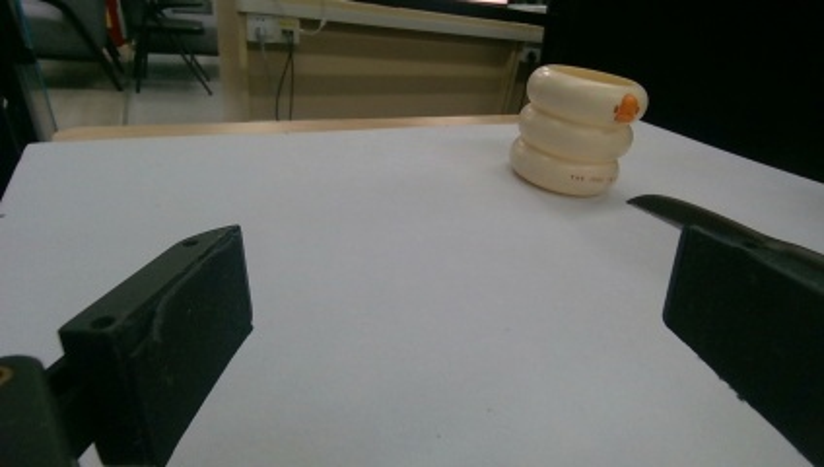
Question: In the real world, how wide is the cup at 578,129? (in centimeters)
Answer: Around 9.7 centimeters across.

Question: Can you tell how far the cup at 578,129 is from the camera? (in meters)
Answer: Its depth is about 0.355 meters.

